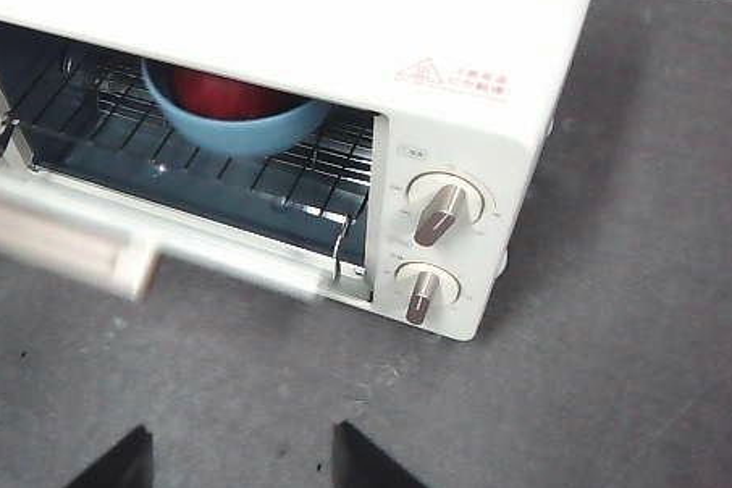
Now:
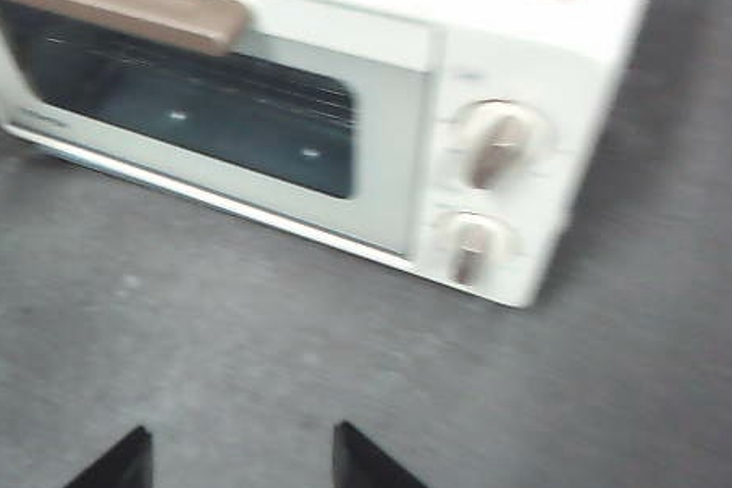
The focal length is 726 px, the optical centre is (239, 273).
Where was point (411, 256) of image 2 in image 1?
[370, 297]
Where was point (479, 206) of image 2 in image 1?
[427, 257]
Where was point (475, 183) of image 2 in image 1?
[423, 239]
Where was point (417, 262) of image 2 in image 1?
[376, 303]
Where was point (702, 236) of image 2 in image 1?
[631, 271]
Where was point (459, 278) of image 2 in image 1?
[412, 318]
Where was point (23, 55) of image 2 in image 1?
[16, 121]
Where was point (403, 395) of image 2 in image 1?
[367, 422]
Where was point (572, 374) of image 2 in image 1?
[517, 399]
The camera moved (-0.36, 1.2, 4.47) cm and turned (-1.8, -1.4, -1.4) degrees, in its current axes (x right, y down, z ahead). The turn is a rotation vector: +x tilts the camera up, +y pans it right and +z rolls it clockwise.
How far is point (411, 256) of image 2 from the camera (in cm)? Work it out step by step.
In image 1: (370, 297)
Lens distortion: small
Without the rotation = (370, 297) rotated by (1.8, 1.4, 1.4) degrees = (388, 278)
Parallax in x = 388 - 411 = -23 px
Pixels from centre = 388 - 239 = 149 px
Depth = (focal length * move right - pixels from centre * move ahead) / parallax = (726 * (-0.36) - 149 * 4.47) / (-23) = (-261.36 - 666.03) / (-23) = -927.39 / (-23) = 40.3 cm
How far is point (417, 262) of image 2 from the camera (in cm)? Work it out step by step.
In image 1: (376, 303)
Lens distortion: small
Without the rotation = (376, 303) rotated by (1.8, 1.4, 1.4) degrees = (394, 284)
Parallax in x = 394 - 417 = -23 px
Pixels from centre = 394 - 239 = 155 px
Depth = (focal length * move right - pixels from centre * move ahead) / parallax = (726 * (-0.36) - 155 * 4.47) / (-23) = (-261.36 - 692.85) / (-23) = -954.21 / (-23) = 41.5 cm
